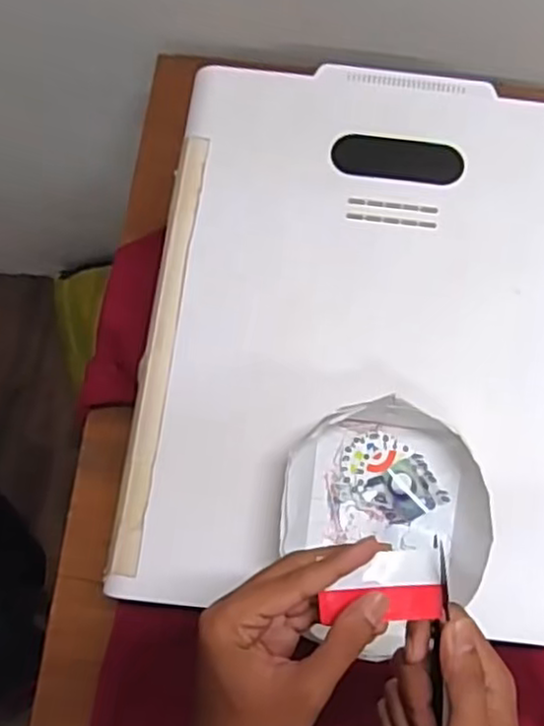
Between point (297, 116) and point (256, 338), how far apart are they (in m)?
0.23

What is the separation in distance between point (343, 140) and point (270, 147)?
69 mm

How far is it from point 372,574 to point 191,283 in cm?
35.4

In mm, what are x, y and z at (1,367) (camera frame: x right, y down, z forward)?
(-610, 20, 1702)

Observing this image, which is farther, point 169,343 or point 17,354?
point 17,354

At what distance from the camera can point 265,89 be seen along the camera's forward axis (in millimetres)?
715

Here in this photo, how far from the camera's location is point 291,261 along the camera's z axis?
647 mm

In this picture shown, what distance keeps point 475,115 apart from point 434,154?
5.7 cm

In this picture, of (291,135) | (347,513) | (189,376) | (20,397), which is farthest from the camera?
(20,397)

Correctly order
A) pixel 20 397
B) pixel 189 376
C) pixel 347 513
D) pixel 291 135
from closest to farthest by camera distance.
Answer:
pixel 347 513, pixel 189 376, pixel 291 135, pixel 20 397

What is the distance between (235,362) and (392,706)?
1.078 ft

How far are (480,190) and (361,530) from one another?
333 millimetres

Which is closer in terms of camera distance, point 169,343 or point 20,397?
point 169,343

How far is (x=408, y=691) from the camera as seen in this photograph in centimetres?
37.4

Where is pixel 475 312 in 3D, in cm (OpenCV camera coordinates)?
(18.3, -4.4, 61.5)

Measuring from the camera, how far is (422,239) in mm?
642

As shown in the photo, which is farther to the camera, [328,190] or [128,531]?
[328,190]

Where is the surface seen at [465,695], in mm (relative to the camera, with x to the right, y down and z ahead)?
(101, 175, 340)

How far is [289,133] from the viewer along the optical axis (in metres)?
0.69

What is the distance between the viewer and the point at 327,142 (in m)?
0.69

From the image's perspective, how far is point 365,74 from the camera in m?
0.71

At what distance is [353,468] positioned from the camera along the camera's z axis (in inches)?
22.46

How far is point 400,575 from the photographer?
370 millimetres
